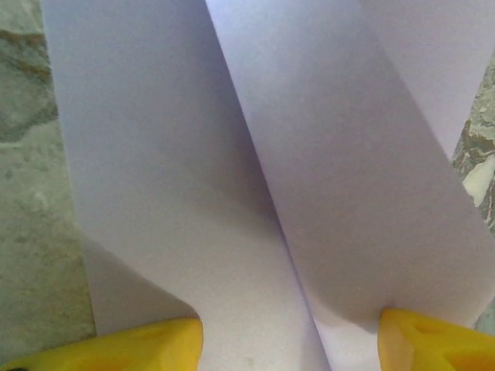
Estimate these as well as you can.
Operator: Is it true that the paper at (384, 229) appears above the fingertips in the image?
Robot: Yes.
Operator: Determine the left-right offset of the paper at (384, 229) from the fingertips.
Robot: Right 2.4 centimetres.
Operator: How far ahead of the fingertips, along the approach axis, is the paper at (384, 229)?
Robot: 0.7 centimetres.
